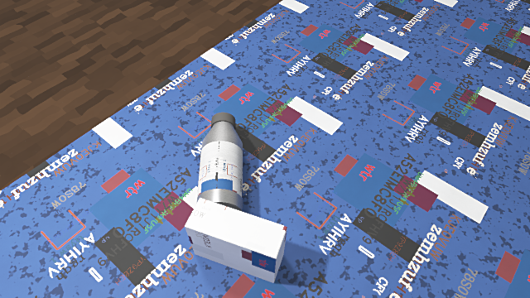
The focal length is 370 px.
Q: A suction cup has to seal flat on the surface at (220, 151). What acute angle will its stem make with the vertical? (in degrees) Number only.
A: 2
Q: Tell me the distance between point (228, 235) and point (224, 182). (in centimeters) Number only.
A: 7.0
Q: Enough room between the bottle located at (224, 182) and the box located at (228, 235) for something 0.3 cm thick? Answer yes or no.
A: Yes.
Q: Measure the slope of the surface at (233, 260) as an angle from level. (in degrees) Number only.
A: 90
